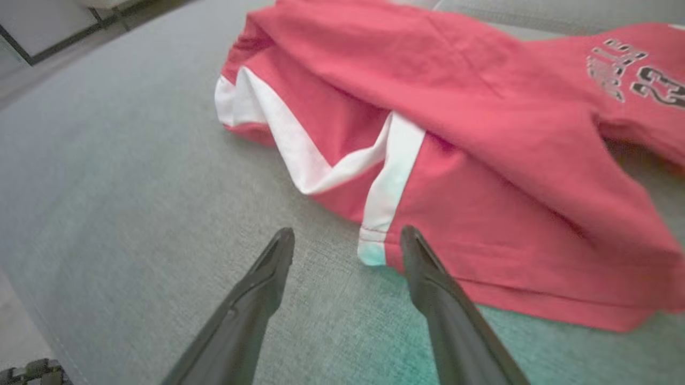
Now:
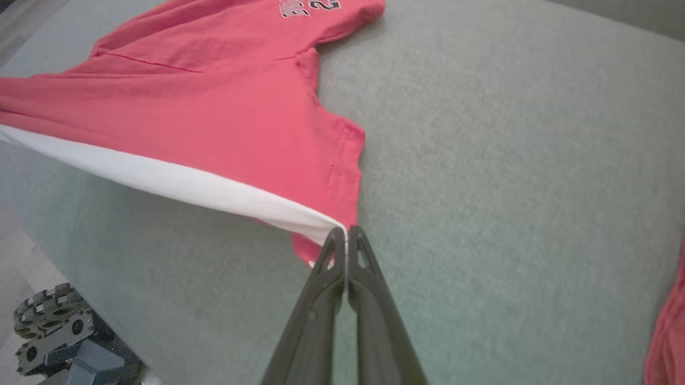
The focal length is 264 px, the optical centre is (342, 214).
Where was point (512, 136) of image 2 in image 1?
out of view
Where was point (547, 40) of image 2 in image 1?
out of view
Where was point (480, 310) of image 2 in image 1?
out of view
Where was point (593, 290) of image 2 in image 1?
out of view
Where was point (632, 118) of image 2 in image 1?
out of view
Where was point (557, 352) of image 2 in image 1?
out of view
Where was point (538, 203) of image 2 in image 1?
out of view
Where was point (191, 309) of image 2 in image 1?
out of view
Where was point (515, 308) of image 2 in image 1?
out of view
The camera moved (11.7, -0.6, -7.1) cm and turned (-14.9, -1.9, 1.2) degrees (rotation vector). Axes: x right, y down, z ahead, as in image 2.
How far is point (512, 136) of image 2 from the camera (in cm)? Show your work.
Same point in image 1: out of view, so can't triangulate
Depth: about 19.4 cm
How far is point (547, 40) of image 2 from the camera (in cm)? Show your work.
Same point in image 1: out of view, so can't triangulate
Depth: about 22.9 cm
